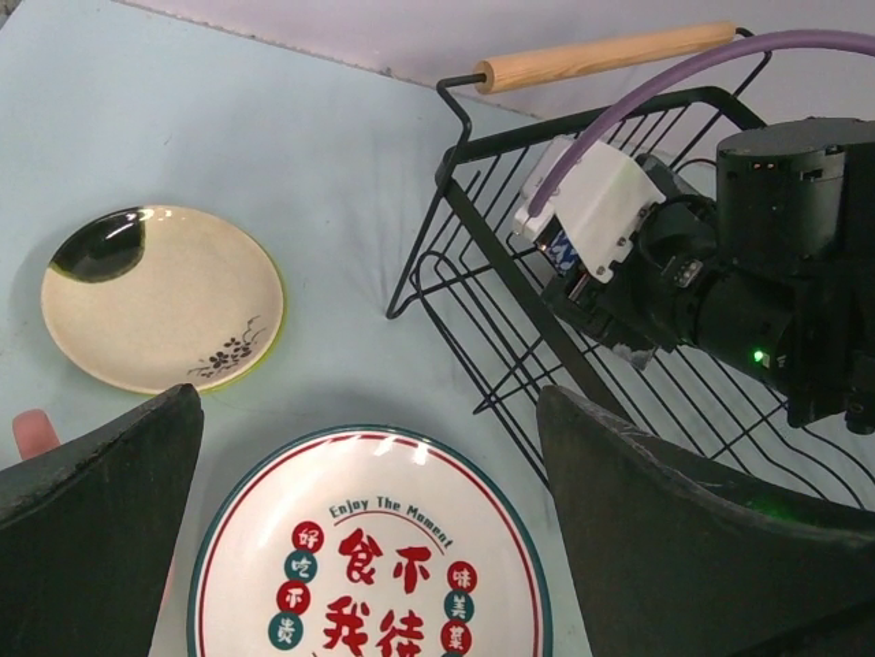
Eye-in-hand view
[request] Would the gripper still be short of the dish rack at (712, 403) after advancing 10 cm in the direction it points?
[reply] Yes
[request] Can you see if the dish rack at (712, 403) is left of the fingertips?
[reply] No
